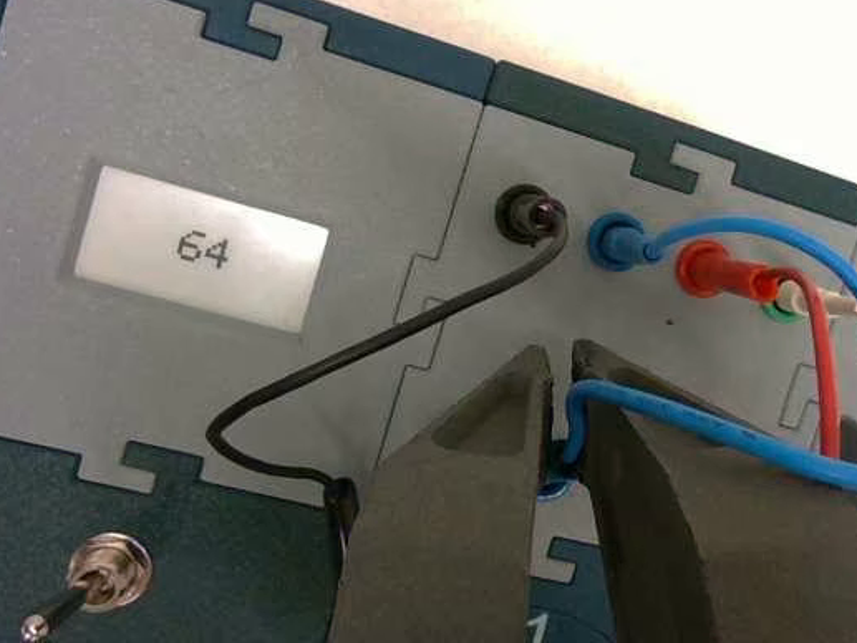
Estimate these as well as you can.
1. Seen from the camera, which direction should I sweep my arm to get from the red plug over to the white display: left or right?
Left.
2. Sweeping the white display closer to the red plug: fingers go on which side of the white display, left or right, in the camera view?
Left.
